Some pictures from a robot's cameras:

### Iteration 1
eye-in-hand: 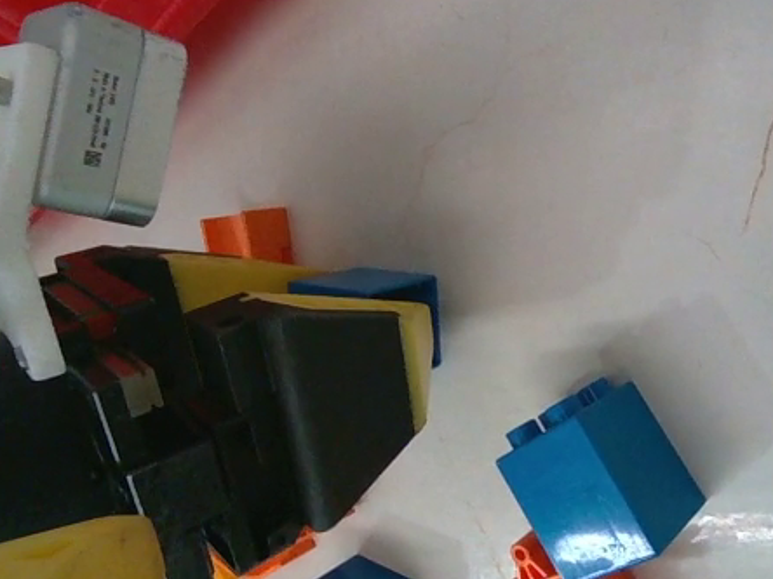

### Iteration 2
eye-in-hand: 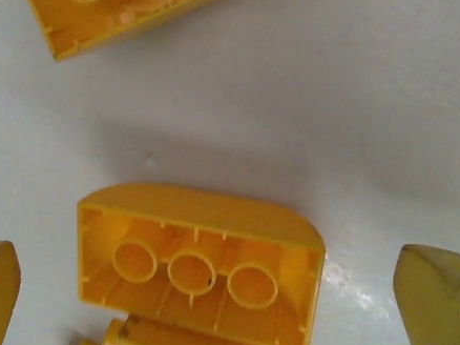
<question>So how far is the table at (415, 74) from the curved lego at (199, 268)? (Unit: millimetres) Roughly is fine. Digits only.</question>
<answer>74</answer>
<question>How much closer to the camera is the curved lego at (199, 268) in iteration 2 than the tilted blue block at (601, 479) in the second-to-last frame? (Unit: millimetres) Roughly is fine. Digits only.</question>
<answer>56</answer>
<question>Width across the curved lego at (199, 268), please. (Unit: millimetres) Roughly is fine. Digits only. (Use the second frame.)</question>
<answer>36</answer>
